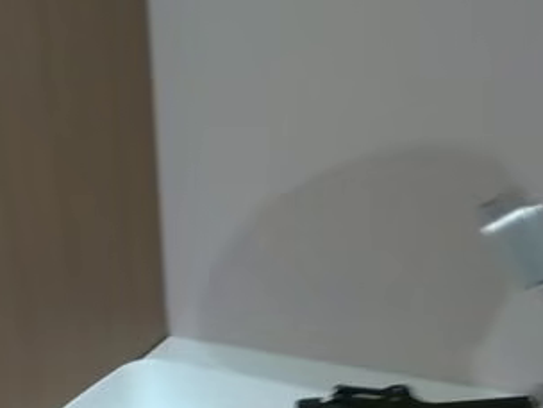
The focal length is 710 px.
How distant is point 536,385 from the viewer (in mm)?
815

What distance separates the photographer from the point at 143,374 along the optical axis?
0.651 m

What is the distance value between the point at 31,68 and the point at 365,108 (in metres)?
0.358

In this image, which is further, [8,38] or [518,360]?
[518,360]

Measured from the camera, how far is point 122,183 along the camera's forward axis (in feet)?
2.752

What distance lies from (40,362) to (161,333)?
0.859ft

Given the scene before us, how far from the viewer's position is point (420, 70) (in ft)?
2.529

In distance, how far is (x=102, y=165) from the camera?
31.51 inches

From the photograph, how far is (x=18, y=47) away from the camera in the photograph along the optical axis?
0.659 m

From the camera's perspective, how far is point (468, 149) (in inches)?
30.51

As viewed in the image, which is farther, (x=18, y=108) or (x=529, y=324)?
(x=529, y=324)

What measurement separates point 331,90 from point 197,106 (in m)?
0.172

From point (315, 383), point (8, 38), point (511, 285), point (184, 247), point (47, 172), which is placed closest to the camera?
point (8, 38)

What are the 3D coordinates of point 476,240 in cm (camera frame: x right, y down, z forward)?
(22.4, 4.2, 79.7)

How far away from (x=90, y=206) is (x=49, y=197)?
7.5cm

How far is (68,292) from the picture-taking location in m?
0.752

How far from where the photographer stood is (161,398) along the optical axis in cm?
65.6

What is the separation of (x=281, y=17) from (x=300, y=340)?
15.57 inches

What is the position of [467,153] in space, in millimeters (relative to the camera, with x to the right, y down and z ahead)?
(206, -53, 776)

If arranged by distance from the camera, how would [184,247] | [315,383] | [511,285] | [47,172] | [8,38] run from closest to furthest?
[8,38] < [47,172] < [511,285] < [315,383] < [184,247]

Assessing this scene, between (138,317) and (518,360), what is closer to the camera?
(518,360)

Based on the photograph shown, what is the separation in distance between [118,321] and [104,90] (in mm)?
278

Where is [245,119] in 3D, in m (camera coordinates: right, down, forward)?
(-0.033, -0.100, 0.857)
